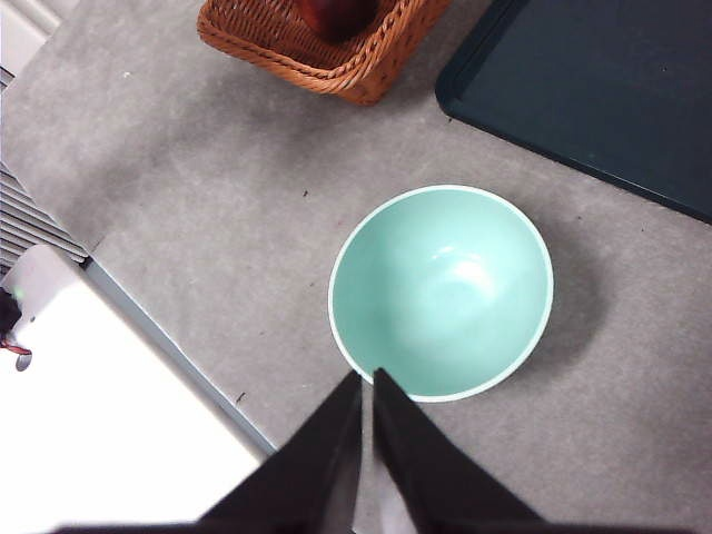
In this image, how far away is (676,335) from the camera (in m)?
0.263

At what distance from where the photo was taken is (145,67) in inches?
21.14

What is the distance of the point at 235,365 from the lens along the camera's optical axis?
0.358 m

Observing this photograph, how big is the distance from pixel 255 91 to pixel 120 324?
23.4cm

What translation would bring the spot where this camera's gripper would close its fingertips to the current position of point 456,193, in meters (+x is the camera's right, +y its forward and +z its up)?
(0.050, 0.157, 0.070)

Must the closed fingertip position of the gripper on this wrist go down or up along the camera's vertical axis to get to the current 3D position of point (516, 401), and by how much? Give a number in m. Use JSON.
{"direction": "down", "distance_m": 0.046}

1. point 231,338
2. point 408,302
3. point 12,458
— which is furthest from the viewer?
point 12,458

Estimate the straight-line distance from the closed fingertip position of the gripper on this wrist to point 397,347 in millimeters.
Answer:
180

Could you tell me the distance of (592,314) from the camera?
0.927ft

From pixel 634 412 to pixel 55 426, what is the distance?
1.364 feet

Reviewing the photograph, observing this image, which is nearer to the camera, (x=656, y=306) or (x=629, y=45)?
(x=656, y=306)

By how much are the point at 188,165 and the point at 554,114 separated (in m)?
0.310

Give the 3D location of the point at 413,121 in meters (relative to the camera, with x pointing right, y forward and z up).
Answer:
(0.036, 0.377, 0.108)

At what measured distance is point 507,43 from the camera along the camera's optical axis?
367 millimetres

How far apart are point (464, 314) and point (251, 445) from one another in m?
0.166

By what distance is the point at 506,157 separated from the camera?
1.108 feet

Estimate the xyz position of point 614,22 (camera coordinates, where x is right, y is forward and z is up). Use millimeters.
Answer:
(168, 339, 164)

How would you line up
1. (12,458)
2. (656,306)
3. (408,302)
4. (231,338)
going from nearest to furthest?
(656,306) → (408,302) → (231,338) → (12,458)

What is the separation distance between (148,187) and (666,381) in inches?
16.91

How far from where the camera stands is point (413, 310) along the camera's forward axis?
31.5 cm

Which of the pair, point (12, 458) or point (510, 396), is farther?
point (12, 458)

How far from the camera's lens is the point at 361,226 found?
28.2 cm

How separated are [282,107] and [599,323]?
1.006 feet

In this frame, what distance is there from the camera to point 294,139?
0.417m

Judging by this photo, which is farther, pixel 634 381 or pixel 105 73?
pixel 105 73

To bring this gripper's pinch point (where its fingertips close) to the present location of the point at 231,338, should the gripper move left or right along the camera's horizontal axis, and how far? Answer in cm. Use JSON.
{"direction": "left", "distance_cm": 9.8}

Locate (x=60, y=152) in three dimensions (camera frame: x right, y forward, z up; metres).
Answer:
(-0.325, 0.538, 0.120)
